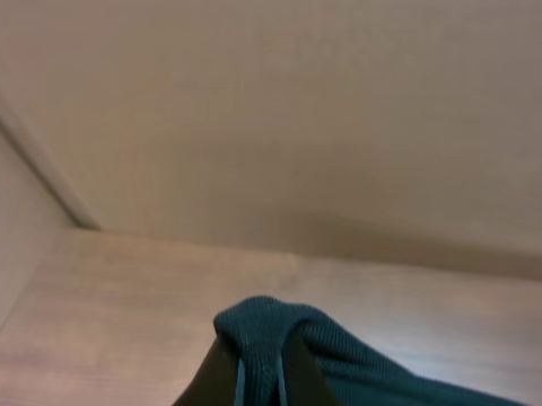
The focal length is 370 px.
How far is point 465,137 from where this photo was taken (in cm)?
43.8

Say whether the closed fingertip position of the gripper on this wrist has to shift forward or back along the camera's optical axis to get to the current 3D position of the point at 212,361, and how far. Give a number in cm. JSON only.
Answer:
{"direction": "back", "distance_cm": 2.7}

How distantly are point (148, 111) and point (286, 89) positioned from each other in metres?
0.18

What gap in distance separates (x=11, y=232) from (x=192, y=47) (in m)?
0.50

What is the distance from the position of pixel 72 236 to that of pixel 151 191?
0.27 m

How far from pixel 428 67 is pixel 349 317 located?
426 millimetres

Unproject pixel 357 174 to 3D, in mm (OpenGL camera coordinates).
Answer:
(120, 40, -515)

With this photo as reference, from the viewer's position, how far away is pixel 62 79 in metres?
0.45

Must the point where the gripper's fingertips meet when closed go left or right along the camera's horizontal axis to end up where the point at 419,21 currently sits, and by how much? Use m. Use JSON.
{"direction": "right", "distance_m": 0.139}

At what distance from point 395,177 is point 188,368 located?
1.421 ft

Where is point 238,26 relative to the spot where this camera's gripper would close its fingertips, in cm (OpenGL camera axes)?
(-3.0, 21.0, -26.9)

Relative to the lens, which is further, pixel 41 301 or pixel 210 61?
pixel 41 301

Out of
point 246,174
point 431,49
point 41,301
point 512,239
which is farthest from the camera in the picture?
point 41,301

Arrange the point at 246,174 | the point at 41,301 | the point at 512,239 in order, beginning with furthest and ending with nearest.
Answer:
the point at 41,301 > the point at 512,239 > the point at 246,174

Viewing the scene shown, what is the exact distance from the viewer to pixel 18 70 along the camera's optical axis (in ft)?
1.47

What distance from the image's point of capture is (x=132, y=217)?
69.0 cm

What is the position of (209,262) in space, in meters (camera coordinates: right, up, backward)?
(-0.120, -0.115, -0.711)

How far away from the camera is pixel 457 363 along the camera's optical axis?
57.9 centimetres

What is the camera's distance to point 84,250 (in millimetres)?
735

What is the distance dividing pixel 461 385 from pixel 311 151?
425 millimetres

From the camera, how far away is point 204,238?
718mm

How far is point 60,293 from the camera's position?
671 millimetres

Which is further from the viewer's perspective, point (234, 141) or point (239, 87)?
point (234, 141)

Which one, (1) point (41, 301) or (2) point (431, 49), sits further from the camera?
(1) point (41, 301)

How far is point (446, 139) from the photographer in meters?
0.44

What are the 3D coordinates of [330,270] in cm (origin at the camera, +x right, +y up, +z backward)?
(11.1, -12.7, -69.5)

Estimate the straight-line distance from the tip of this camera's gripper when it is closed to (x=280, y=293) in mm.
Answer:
585
